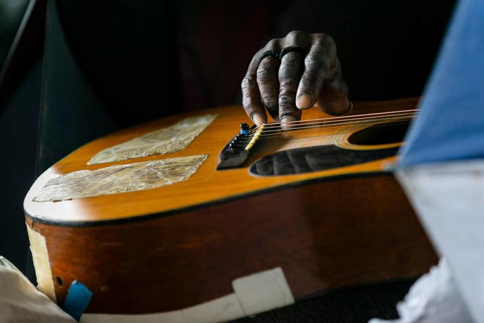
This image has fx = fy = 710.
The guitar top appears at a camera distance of 864 millimeters.
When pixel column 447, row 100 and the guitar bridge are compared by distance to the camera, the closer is pixel column 447, row 100.
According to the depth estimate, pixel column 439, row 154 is 539 millimeters from the camera.
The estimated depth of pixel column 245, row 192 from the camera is 737 millimeters.
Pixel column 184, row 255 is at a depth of 747 millimeters.
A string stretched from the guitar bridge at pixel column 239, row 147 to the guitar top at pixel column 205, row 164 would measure 50 millimeters.
